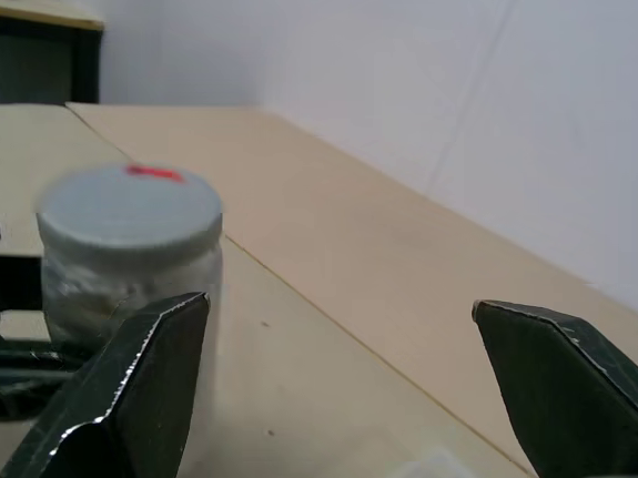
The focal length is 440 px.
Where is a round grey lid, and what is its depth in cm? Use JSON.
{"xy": [120, 216], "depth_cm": 11.9}
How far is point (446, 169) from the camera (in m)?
0.669
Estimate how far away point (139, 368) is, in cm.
6.5
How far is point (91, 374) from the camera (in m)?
0.063
